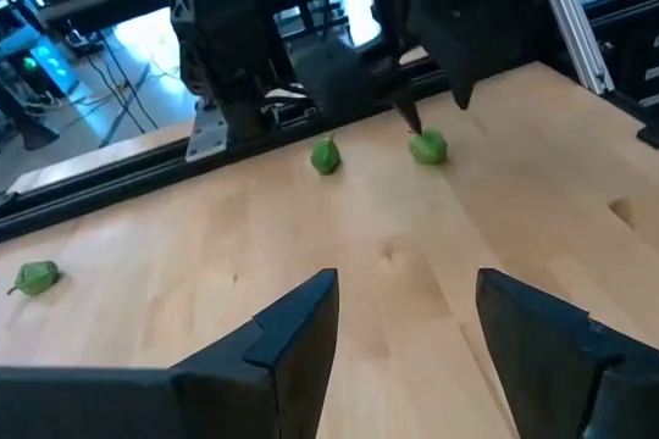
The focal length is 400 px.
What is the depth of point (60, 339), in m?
0.329
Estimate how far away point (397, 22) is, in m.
0.254
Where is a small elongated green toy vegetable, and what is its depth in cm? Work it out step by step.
Location: (37, 274)
Opposite edges: (33, 262), (33, 295)
Apparent span = 295 - 262 = 33 px
Actual span: about 3.2 cm
Depth = focal length * actual span / apparent span = 400 * 3.2 / 33 = 38.8 cm
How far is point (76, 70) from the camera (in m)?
4.149
